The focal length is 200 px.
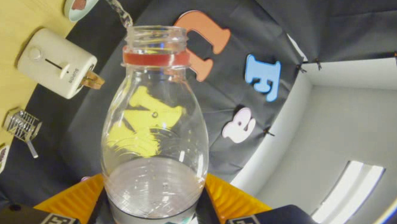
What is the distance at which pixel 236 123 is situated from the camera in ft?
4.036

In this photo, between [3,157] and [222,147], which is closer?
[3,157]

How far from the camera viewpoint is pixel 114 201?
0.309ft

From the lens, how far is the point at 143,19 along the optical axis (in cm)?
69.0

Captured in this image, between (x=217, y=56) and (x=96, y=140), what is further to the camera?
(x=217, y=56)

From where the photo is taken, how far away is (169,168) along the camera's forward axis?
9.0 cm

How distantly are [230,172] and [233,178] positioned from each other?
0.380 ft

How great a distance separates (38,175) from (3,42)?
2.601 ft

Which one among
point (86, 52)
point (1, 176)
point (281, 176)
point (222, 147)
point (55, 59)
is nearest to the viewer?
point (55, 59)

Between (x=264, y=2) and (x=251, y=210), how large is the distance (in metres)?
1.139

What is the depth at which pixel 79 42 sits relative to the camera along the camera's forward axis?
59.0 centimetres

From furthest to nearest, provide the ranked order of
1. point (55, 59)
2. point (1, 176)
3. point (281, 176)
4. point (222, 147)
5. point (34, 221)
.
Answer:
point (281, 176) → point (222, 147) → point (1, 176) → point (55, 59) → point (34, 221)

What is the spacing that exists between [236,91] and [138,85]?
1084mm

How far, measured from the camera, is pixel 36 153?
1.285 feet

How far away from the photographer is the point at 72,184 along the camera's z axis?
75.9 cm

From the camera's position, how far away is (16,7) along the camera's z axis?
0.159 m

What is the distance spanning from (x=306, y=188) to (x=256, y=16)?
1678 millimetres

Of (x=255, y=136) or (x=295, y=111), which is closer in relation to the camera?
(x=255, y=136)

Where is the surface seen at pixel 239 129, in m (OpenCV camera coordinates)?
(0.272, 0.131, 1.267)

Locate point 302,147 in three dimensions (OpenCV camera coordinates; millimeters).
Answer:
(1098, 427, 1795)

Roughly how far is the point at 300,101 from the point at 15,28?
2.132 metres

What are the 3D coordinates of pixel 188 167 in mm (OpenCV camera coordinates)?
(-4, 31, 94)

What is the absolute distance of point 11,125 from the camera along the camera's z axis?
1.165ft
